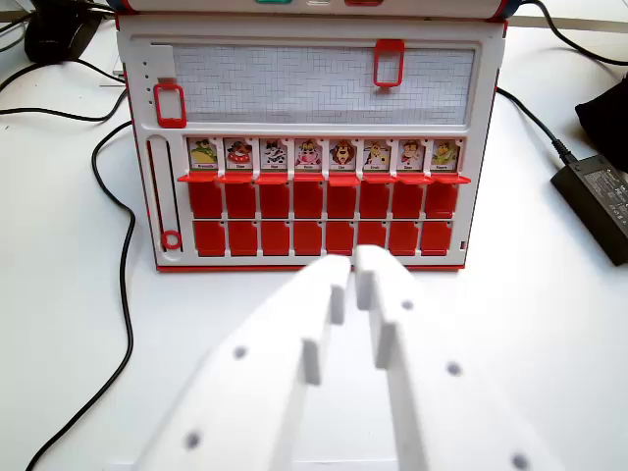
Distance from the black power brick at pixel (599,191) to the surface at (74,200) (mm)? approximately 575 millimeters
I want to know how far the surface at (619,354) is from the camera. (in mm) approximately 311 millimeters
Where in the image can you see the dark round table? not in frame
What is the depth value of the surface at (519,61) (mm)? approximately 517 millimeters
